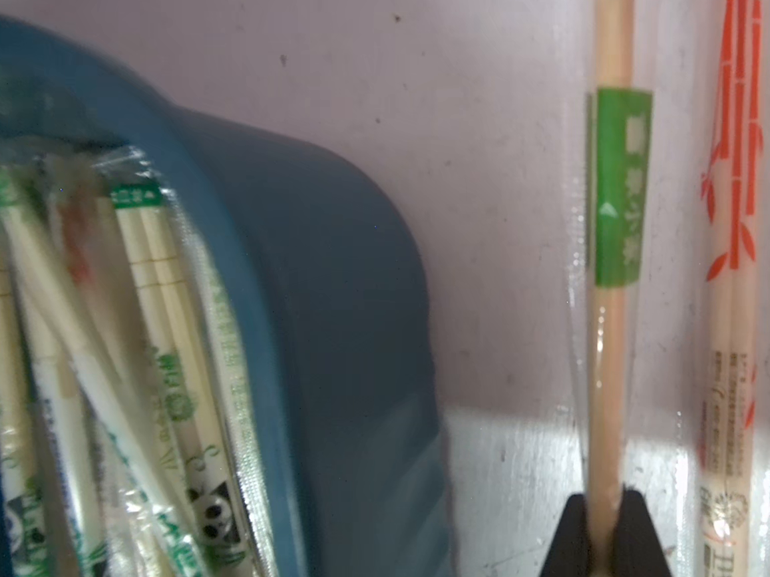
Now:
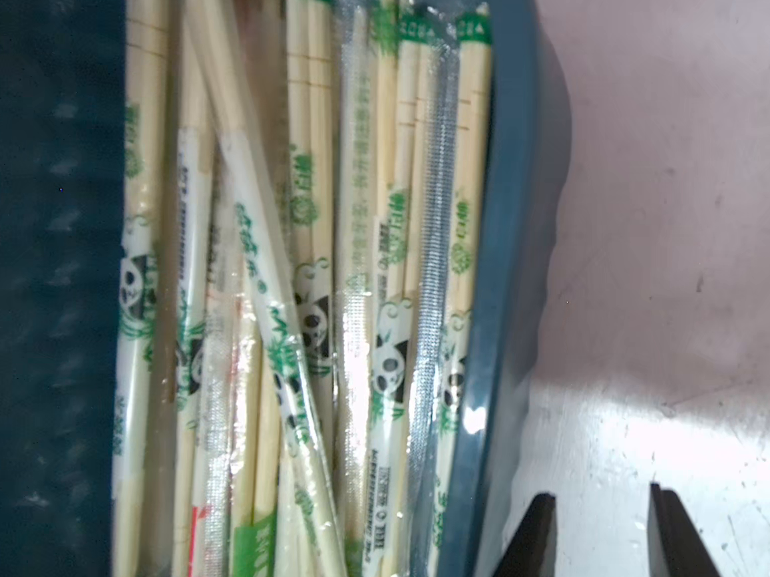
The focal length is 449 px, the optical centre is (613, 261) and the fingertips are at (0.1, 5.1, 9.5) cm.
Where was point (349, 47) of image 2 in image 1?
[190, 239]
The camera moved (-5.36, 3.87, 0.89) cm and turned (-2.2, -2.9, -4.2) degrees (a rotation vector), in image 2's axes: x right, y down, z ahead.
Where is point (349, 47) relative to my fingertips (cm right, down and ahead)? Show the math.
Match in image 1: (190, 239)
Lens distortion: small
With the camera's turn undone = (190, 239) rotated by (2.2, 2.9, 4.2) degrees = (233, 194)
Parallax in y = 194 - 47 = 147 px
Pixels from centre = 194 - 261 = -67 px
Depth = (focal length × move down - pixels from centre × move ahead) / parallax = (449 × 3.87 - (-67) × 0.89) / 147 = (1737.63 - (-59.63)) / 147 = 1797.26 / 147 = 12.2 cm
Right of the camera ≈ -7.2 cm
Down from the camera ≈ -5.4 cm
Offset = (right, down, depth) - fingertips = (-7.2, -5.4, 12.2) - (0.1, 5.1, 9.5) = (-7.3, -10.5, 2.7) cm
Is that point where the fingertips would close? no
